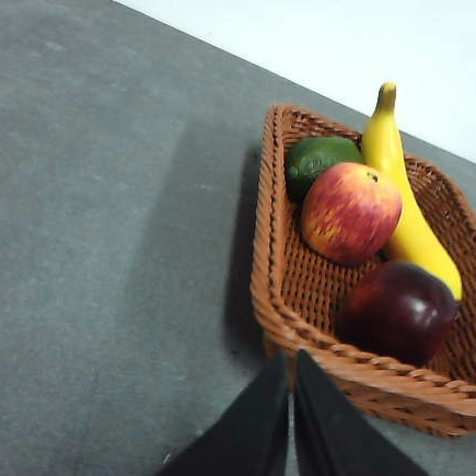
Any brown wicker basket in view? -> yes
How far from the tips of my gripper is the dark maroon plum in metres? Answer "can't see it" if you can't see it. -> 0.166 m
